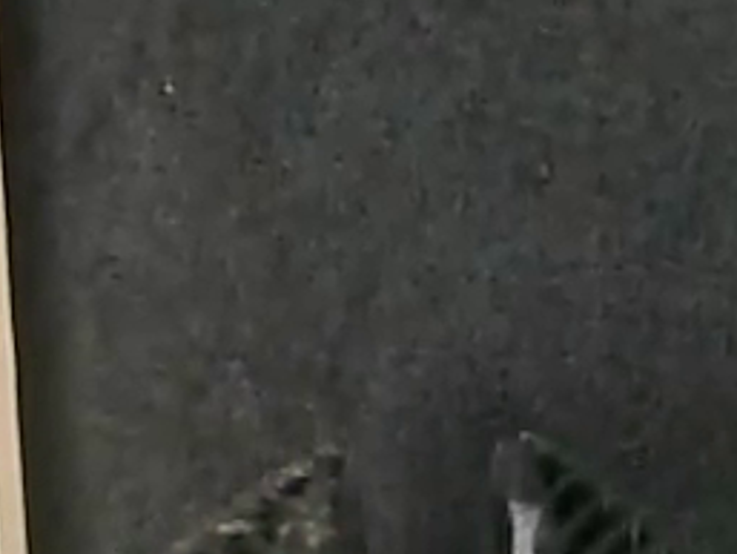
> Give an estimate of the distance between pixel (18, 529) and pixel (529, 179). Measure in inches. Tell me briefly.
They're about 2.6 inches apart.
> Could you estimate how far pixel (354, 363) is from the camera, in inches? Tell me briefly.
About 5.6 inches from the camera.
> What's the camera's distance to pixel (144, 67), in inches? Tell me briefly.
That's 5.7 inches.
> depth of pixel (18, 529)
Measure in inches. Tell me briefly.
It's 5.6 inches away.
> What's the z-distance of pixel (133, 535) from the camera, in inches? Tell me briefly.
Looks like 5.6 inches.
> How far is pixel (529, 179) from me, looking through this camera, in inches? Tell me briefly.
Depth: 5.6 inches.
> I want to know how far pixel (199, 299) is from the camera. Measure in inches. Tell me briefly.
Looks like 5.6 inches.
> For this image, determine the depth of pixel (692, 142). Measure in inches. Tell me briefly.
Its depth is about 5.5 inches.
